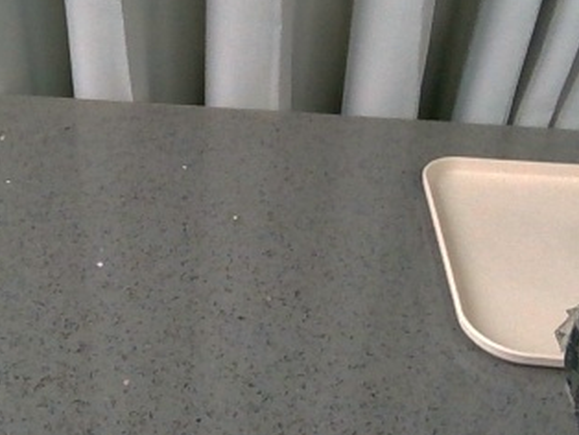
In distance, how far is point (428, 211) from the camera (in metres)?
0.573

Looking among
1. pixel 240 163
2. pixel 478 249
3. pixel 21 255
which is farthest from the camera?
pixel 240 163

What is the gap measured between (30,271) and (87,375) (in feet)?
0.347

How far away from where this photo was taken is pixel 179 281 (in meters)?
0.483

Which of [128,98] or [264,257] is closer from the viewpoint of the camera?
[264,257]

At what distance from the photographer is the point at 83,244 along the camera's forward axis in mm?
507

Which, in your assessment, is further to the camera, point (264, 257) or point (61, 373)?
point (264, 257)

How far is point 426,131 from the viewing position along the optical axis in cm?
69.0

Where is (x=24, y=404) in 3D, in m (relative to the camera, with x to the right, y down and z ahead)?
(-0.142, 0.101, 0.385)

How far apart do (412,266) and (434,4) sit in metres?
0.272

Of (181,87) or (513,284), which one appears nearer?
(513,284)

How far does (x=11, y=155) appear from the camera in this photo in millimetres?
600

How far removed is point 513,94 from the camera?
0.703 meters

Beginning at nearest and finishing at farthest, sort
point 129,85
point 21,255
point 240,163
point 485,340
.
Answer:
point 485,340, point 21,255, point 240,163, point 129,85

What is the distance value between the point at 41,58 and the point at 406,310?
0.457 metres

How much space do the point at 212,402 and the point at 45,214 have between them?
8.62 inches

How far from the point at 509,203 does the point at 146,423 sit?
13.38 inches

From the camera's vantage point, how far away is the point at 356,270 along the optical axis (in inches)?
20.00

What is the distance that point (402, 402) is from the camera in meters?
0.414

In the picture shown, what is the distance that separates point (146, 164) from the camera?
60.4 centimetres

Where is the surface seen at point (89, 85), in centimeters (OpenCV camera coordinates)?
(-19.7, -13.0, 70.2)

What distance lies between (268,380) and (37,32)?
1.496ft

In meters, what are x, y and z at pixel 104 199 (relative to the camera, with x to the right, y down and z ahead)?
(-0.143, -0.014, 0.556)
